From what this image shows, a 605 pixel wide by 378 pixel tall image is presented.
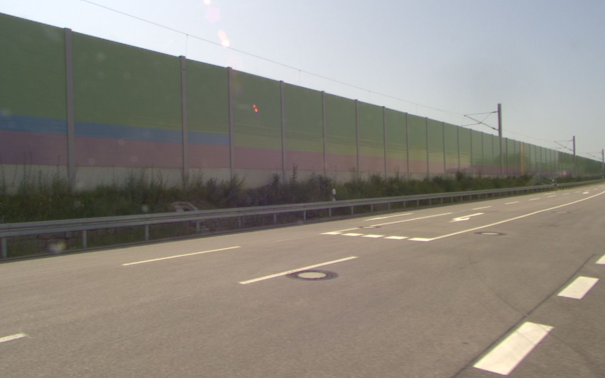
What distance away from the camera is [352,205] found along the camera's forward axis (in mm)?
23395

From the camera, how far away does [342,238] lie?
482 inches

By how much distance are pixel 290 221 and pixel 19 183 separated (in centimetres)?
1054

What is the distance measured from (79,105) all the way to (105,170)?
2.36 m

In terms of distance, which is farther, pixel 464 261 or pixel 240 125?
pixel 240 125

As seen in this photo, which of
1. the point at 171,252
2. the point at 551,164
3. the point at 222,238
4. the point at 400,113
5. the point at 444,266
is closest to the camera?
the point at 444,266

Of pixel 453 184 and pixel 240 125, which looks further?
pixel 453 184

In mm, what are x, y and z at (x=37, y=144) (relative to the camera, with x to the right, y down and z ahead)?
(-8647, -1400, 14497)

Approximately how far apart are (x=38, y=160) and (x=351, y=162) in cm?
1894

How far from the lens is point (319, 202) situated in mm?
24304

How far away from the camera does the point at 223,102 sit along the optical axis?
20839 millimetres

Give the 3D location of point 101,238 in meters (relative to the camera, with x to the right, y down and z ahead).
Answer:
(-6.26, 1.48, 13.94)

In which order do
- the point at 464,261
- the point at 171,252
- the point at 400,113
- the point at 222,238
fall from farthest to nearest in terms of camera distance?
1. the point at 400,113
2. the point at 222,238
3. the point at 171,252
4. the point at 464,261

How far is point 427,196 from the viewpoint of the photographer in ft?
102

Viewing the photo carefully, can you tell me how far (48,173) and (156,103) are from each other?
16.5ft

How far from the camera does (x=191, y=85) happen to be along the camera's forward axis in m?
19.4

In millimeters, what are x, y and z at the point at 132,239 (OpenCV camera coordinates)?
(-5142, 1480, 13596)

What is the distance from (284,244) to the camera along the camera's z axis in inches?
439

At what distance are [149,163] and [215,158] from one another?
3.39 metres

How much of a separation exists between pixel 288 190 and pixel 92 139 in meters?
10.2

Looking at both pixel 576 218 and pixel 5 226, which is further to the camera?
pixel 576 218

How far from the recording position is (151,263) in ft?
28.1

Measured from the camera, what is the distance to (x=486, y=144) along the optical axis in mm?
51897
